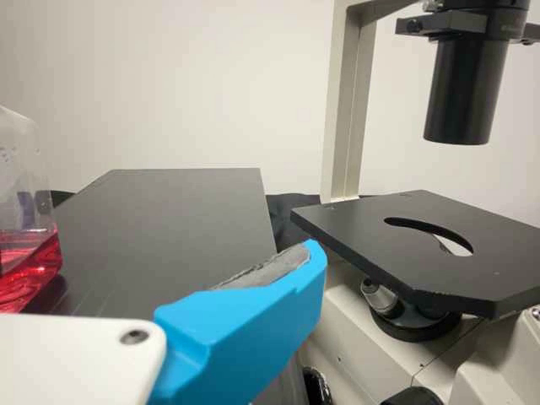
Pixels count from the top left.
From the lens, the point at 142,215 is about 41.2cm away.
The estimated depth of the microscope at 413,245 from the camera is 28.6cm.
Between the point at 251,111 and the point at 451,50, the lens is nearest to the point at 451,50.
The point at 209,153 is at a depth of 104.6cm.
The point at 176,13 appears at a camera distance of 92.8cm.
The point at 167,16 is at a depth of 92.9cm.
